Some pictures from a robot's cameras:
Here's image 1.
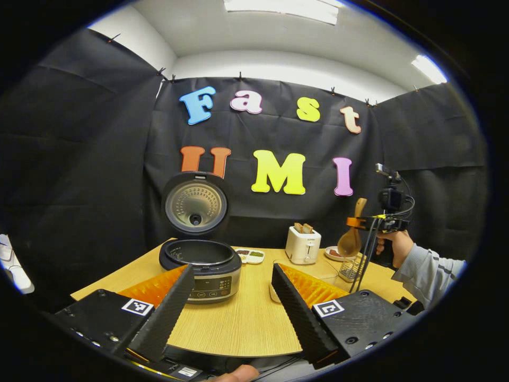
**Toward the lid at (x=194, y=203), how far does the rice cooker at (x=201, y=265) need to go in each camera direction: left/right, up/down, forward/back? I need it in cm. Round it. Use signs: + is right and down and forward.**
[-6, -16, 17]

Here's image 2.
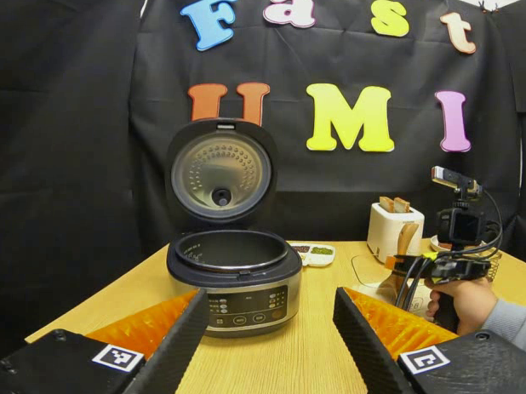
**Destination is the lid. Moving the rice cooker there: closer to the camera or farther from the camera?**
farther

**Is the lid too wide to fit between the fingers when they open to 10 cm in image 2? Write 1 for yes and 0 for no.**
1

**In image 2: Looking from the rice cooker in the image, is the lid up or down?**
up

